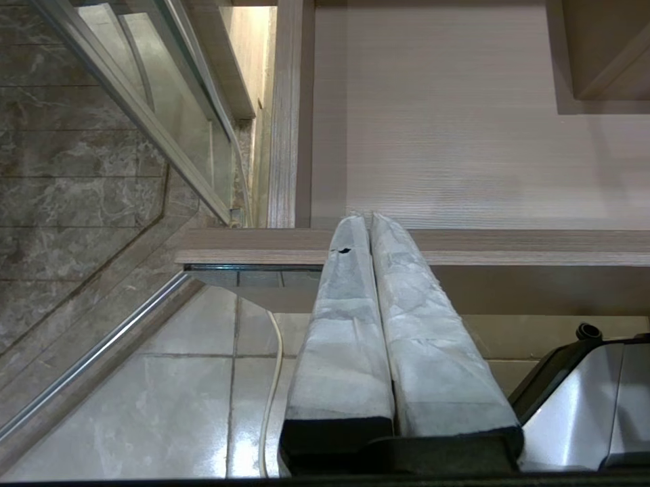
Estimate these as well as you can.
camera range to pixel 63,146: 24 inches
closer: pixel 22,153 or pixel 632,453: pixel 632,453
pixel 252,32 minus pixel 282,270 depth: 15 inches
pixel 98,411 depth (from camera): 21 inches
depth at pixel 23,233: 23 inches
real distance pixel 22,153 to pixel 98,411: 14 inches
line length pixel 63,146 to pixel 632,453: 28 inches
